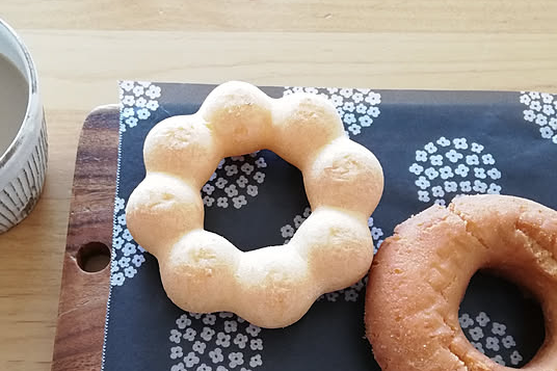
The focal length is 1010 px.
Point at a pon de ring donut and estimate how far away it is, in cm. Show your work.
Pixel: (267, 267)
Endpoints: (126, 211), (377, 201)
Span in the image = √((377 - 126)² + (211 - 201)²) = 251 px
True span ≈ 8.2 cm
Distance = focal length × true span / span in the image = 1010 × 8.2 / 251 = 33.0 cm
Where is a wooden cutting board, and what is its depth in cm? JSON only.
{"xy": [86, 280], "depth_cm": 34.9}
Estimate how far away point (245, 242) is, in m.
0.348
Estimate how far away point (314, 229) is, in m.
0.325
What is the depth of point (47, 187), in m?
0.368
